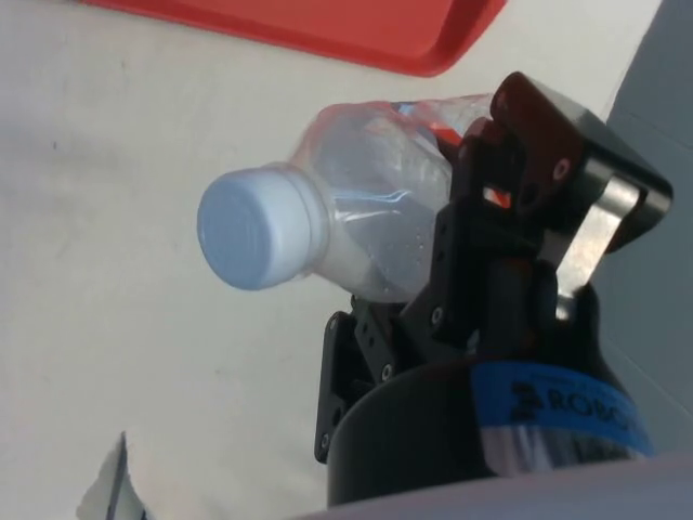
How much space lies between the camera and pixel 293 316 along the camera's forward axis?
0.644 m

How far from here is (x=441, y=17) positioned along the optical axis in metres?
0.514

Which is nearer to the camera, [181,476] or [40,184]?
[40,184]

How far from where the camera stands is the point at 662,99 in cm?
124.3

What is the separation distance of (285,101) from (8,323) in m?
0.266

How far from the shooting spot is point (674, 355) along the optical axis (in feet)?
4.216

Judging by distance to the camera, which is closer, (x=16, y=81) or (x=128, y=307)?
(x=16, y=81)

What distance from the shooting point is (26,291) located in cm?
48.8

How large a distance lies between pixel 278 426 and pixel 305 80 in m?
0.404

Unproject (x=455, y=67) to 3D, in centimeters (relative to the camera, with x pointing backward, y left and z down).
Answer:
(-55.6, -9.0, -17.1)

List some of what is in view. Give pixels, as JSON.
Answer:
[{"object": "white cap", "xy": [250, 232]}, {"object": "bottle", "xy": [356, 210]}]

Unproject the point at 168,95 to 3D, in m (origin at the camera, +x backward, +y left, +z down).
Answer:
(-0.450, 0.123, -0.120)

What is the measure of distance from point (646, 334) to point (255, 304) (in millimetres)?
999

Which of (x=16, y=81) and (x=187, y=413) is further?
(x=187, y=413)

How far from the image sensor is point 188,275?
1.811 ft

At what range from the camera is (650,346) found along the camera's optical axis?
1327mm

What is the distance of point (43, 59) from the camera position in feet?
1.312

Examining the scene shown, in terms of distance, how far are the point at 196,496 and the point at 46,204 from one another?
0.418 meters
